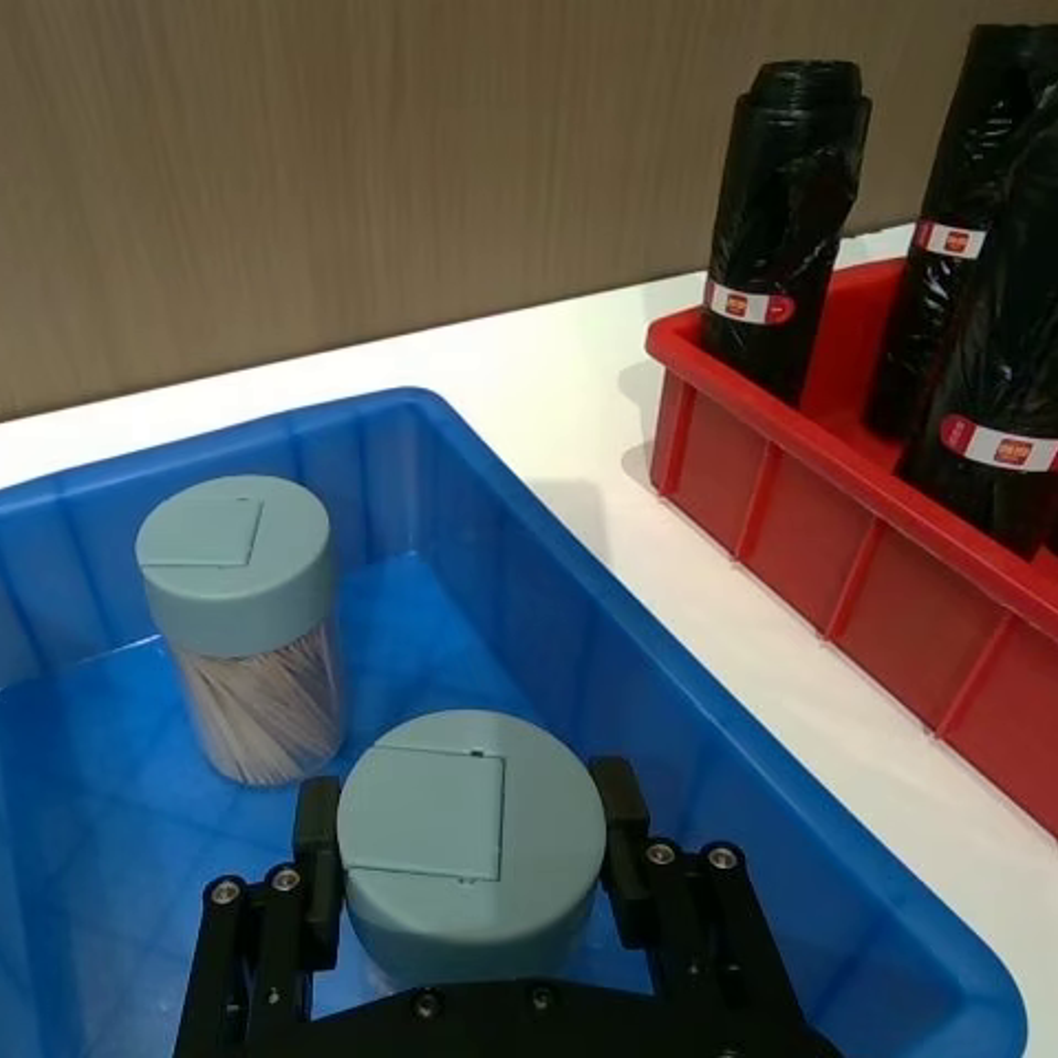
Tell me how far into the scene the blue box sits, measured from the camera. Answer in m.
0.244 m
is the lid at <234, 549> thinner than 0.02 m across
no
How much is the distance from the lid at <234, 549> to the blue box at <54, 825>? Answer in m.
0.104 m
